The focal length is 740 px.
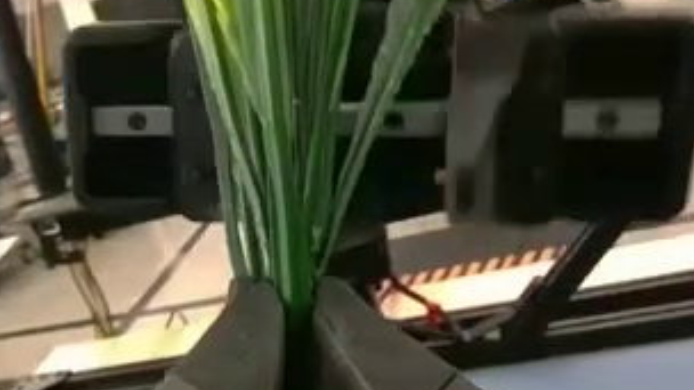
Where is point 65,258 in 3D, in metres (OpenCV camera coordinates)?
(-0.427, 0.097, 1.070)

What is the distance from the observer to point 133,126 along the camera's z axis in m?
0.225

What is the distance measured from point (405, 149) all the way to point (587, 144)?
0.050 metres

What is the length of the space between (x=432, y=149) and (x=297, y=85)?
4.77 inches

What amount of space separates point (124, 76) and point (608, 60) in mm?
139

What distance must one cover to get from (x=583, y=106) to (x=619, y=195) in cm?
2.8

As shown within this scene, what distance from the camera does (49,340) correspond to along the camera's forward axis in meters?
3.096

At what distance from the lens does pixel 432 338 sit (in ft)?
2.158

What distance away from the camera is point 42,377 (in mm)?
772

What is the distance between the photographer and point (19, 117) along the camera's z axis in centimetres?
103.6

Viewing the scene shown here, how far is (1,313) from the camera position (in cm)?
354.3

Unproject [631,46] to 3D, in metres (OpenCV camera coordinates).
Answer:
(0.076, -0.040, 0.214)

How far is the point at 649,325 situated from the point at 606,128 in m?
0.445

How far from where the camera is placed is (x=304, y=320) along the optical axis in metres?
0.096

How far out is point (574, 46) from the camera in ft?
0.701

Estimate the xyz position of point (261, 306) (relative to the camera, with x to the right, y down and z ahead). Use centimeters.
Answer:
(-1.1, 1.4, 9.4)

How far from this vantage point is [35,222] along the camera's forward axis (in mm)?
1011
